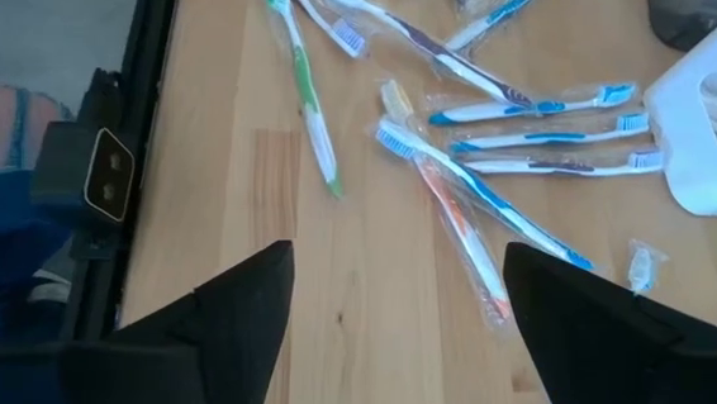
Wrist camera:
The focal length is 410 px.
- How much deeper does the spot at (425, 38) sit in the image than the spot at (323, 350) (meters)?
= 0.069
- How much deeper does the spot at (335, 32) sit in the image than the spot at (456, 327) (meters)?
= 0.046
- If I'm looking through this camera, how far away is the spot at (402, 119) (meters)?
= 0.299
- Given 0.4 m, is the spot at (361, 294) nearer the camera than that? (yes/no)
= Yes.
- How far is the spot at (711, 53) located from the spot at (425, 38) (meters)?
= 0.212
